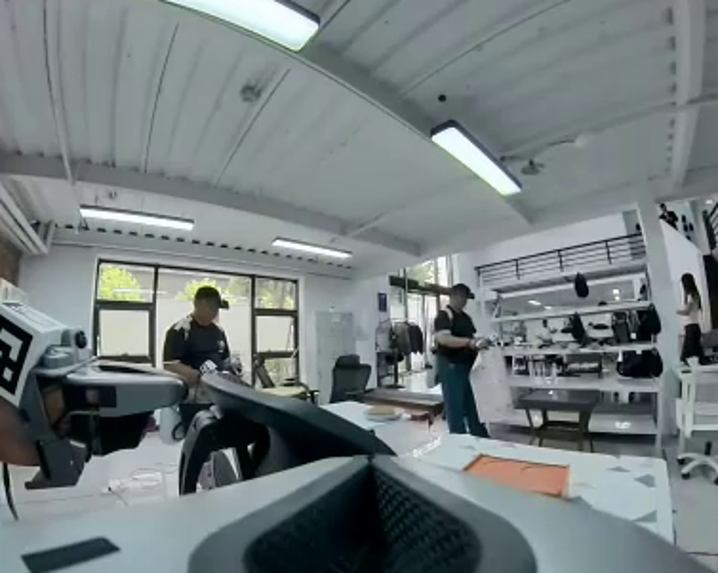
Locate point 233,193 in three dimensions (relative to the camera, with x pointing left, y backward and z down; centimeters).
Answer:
(140.4, -307.2, -106.0)

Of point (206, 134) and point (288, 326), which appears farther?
point (288, 326)

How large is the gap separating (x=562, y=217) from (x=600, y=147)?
4.233 feet

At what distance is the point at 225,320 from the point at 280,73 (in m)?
4.151

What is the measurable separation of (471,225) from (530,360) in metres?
2.219

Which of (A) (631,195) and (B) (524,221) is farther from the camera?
(B) (524,221)

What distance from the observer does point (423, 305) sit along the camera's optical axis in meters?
6.222

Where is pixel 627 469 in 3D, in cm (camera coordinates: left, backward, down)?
(-76.0, -51.6, 49.9)

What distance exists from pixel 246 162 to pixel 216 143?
367 millimetres

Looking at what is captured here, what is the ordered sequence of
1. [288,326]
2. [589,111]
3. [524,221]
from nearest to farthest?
1. [589,111]
2. [524,221]
3. [288,326]

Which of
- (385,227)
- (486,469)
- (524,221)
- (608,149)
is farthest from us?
(385,227)

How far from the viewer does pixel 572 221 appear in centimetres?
321.1

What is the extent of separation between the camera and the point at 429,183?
121.26 inches

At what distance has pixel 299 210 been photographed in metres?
3.598

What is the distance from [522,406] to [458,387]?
26.17 inches

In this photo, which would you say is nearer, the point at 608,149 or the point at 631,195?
the point at 608,149

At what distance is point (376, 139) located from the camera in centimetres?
237.6

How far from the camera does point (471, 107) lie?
1950 mm

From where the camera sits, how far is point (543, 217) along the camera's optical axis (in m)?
3.483

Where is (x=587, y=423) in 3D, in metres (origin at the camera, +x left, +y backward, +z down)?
(-1.983, -1.882, 1.150)

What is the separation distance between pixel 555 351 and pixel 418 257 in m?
2.784

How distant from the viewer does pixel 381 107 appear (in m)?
1.739

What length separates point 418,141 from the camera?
239.7 centimetres
